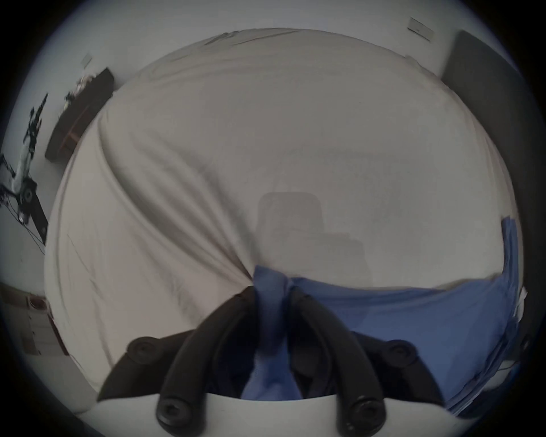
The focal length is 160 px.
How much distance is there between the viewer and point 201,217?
5.08 inches

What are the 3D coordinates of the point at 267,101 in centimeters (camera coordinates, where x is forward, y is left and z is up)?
(17.3, 0.7, 15.1)

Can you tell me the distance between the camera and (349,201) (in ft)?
0.41

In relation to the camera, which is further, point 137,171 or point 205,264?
point 137,171

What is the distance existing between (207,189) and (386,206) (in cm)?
16.1

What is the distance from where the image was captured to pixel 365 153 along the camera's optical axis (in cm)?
13.8

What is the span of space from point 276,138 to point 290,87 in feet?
0.38

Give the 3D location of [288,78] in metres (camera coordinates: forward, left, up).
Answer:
(0.193, -0.025, 0.223)

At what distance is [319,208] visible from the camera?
0.12m

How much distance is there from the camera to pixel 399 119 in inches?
6.16

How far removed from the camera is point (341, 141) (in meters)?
0.14

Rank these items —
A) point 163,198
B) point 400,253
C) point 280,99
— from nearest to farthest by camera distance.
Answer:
point 400,253 → point 163,198 → point 280,99

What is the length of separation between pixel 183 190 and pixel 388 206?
191 mm

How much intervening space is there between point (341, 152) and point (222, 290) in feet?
0.53

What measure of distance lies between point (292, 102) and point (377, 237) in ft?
0.59

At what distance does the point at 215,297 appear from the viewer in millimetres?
109

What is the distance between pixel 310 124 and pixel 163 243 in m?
0.19

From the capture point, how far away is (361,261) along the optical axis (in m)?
0.11

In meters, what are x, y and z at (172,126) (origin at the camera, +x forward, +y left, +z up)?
(0.176, 0.143, 0.131)

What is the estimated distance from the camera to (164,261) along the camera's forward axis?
11.9 cm

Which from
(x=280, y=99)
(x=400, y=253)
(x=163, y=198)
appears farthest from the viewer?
(x=280, y=99)

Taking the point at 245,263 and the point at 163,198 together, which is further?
the point at 163,198
